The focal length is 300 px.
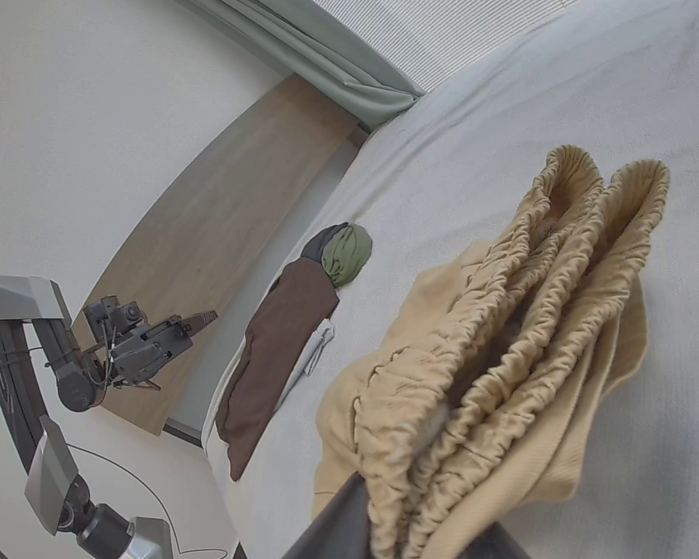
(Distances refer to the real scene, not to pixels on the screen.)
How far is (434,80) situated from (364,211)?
0.95 meters

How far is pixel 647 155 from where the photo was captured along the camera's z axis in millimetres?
171

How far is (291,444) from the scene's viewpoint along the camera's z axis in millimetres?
365

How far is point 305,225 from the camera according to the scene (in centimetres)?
118.0

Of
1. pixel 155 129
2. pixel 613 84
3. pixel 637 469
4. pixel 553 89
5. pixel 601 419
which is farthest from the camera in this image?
pixel 155 129

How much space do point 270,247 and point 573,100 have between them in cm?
98.5

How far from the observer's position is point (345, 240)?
56.4 centimetres

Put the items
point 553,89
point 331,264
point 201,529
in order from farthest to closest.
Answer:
point 201,529
point 331,264
point 553,89

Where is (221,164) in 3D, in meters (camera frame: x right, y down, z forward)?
(-0.472, -0.418, 1.060)

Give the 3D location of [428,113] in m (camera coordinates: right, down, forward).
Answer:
(0.218, -0.500, 0.830)

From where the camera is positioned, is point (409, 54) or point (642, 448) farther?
point (409, 54)

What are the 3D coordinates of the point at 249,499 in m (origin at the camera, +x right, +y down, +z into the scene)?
(-0.158, 0.313, 0.373)

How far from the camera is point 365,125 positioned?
1.37 metres

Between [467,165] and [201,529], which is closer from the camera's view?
[467,165]

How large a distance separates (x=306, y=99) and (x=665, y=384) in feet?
4.92

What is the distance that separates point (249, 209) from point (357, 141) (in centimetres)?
62.9

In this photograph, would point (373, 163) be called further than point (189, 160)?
No

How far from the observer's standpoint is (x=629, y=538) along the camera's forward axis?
6.9 cm

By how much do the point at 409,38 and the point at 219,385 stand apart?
4.827 feet

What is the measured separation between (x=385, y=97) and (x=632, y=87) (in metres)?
1.10

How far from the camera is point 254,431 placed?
1.524 ft

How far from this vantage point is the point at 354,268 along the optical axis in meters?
0.52

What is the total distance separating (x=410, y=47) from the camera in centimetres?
111.5
